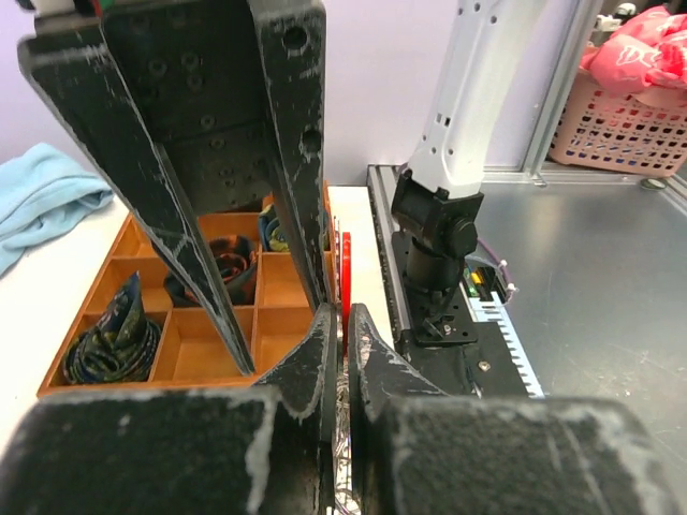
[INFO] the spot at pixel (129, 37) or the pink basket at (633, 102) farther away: The pink basket at (633, 102).
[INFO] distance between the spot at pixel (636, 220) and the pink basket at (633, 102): 199mm.
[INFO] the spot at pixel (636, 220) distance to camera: 655mm.
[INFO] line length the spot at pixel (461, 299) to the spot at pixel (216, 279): 388mm.
